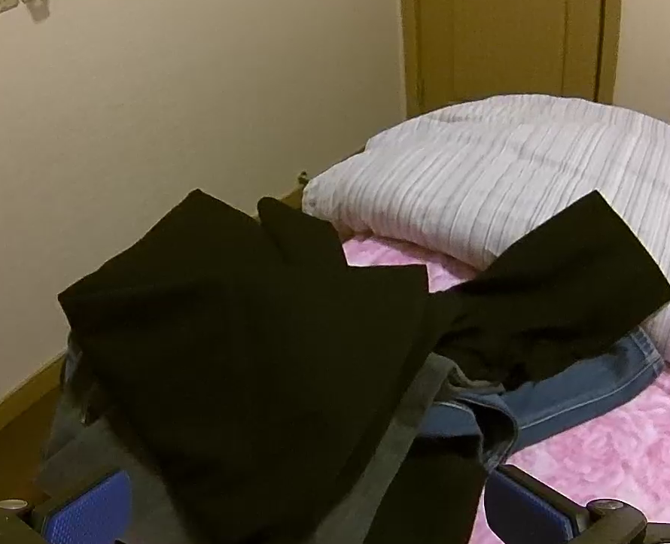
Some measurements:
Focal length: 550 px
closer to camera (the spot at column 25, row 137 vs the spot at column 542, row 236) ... spot at column 542, row 236
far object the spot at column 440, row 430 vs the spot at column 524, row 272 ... spot at column 524, row 272
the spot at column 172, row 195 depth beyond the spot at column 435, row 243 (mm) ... 858
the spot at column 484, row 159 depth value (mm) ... 889
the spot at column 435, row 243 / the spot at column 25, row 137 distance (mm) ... 1061
